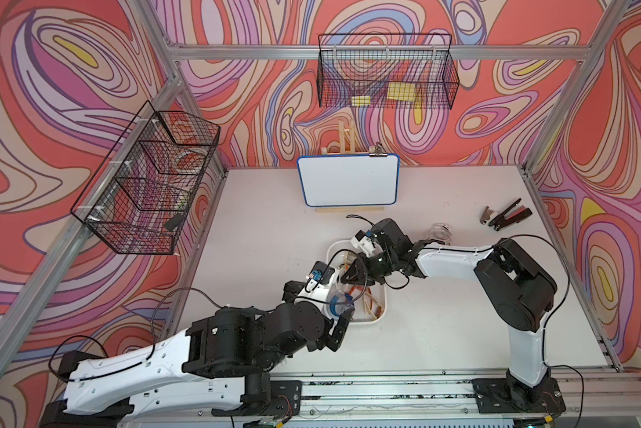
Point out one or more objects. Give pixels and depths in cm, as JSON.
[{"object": "black red pliers", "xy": [498, 220], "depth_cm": 104.5}, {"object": "wooden board easel", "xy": [345, 138], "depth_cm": 90.6}, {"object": "black binder clip", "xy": [378, 152], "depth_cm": 90.8}, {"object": "white board blue rim", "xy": [325, 181], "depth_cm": 98.8}, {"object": "base rail", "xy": [432, 410], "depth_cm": 74.2}, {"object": "yellow sticky note", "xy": [405, 91], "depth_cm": 91.3}]
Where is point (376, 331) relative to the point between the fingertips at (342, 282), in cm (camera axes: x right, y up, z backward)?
8.9, -12.3, 3.0
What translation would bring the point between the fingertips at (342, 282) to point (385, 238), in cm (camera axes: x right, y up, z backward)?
10.7, 13.5, 12.2
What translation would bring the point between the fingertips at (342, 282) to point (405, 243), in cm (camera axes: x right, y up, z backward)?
15.6, 12.0, 10.9
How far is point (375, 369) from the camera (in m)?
0.81
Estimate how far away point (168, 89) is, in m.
0.91
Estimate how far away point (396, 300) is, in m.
0.92
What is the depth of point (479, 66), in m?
0.97
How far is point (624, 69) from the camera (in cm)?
81.3
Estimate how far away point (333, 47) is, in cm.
88.9
